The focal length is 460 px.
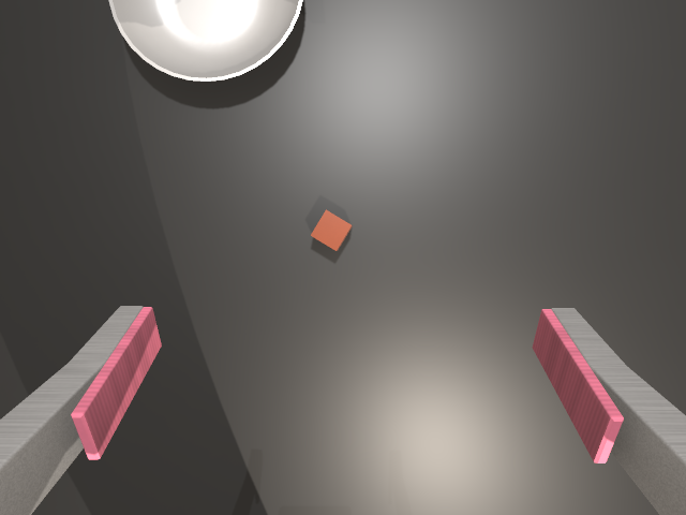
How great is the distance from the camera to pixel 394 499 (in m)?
0.420

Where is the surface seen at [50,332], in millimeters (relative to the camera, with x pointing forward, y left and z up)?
(426, 269, -69)

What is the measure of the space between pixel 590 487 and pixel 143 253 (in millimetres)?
456

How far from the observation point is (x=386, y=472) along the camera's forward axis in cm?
42.0

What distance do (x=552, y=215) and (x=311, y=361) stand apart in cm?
25.3

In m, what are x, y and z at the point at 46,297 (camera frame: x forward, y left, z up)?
(0.426, 0.273, -0.037)

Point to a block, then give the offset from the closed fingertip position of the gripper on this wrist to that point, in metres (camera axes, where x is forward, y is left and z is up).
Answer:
[331,231], offset (0.277, 0.010, 0.040)

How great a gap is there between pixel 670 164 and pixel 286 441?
0.423 m

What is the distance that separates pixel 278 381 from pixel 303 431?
2.03 inches

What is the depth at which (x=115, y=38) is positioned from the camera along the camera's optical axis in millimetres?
422

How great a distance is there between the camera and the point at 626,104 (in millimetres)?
411

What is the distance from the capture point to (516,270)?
415mm

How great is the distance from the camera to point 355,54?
417 mm

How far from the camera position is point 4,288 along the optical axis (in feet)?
1.401

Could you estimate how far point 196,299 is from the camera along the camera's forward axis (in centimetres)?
42.3
